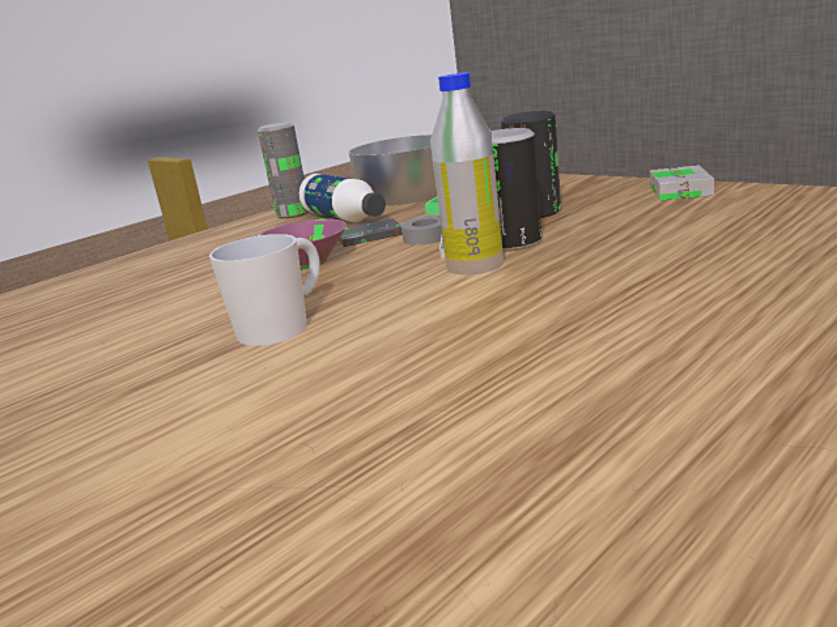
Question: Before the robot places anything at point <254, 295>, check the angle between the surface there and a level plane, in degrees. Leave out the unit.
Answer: 86

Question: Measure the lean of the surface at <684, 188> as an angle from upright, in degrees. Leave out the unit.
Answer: 1

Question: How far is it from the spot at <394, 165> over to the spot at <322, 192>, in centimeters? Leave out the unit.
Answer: 11.1

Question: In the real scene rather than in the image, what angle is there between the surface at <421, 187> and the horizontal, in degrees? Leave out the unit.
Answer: 79

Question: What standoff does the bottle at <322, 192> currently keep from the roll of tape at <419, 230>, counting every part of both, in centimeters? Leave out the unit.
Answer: 7.6

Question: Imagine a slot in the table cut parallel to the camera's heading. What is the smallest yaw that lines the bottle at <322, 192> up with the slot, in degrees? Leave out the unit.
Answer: 33

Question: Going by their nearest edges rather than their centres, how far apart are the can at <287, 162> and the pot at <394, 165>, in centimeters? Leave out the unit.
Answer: 7.2

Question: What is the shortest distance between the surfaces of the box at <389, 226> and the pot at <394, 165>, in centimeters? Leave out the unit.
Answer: 11.2

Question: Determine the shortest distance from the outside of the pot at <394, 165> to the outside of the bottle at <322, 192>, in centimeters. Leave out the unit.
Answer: 2.9

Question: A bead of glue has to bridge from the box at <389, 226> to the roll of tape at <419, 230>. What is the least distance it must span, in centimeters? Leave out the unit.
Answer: 1.0

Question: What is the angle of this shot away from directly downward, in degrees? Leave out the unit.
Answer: 68

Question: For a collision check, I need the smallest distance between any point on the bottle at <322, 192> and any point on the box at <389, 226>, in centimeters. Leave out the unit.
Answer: 1.1

